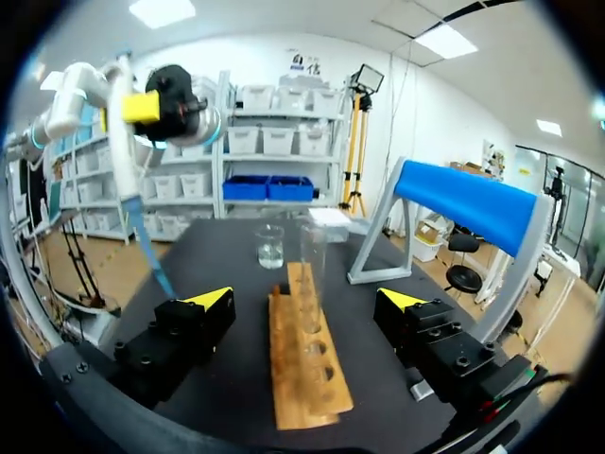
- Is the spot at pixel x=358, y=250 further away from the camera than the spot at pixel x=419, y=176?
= Yes.
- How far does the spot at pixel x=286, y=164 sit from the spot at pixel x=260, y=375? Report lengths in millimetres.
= 2259
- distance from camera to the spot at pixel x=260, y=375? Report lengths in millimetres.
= 200
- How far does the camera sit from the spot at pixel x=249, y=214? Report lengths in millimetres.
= 2128
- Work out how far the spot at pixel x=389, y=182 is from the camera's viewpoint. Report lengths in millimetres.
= 352
